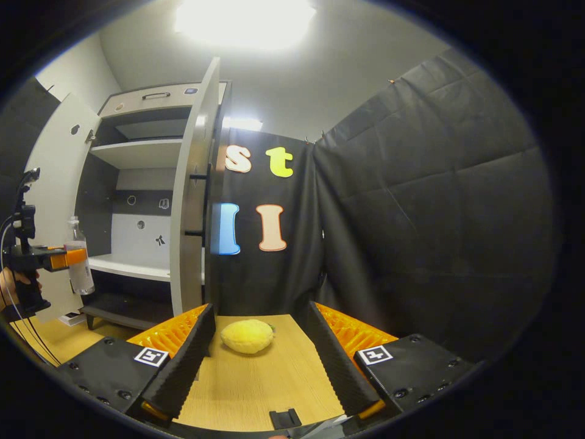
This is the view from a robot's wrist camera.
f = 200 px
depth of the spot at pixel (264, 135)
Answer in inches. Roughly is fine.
48 inches from the camera.
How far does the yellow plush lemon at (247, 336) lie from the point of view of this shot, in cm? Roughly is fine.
It's about 55 centimetres away.
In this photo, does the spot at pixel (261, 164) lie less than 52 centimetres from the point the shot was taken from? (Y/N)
N
